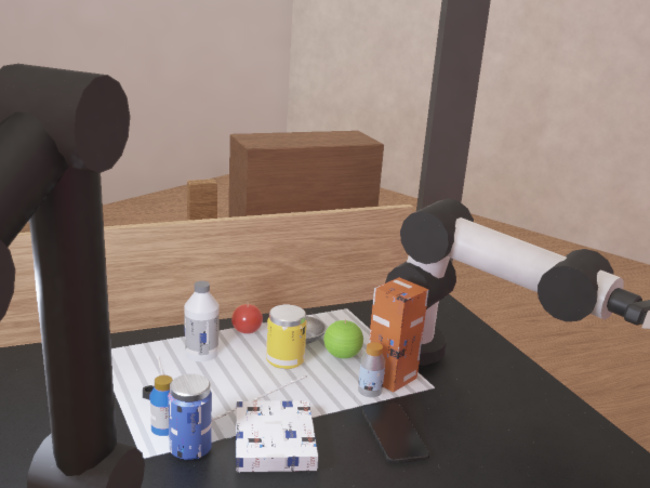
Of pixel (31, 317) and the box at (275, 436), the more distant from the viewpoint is pixel (31, 317).
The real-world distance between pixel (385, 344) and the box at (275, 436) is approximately 0.3 m.
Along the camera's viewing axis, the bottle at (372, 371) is 1.3 m out.
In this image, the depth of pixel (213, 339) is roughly 1.4 m.
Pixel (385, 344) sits 1.4 m from the camera.
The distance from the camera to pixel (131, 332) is 1.5 m.
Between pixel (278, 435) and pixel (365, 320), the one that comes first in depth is pixel (278, 435).
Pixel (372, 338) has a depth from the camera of 1.4 m.
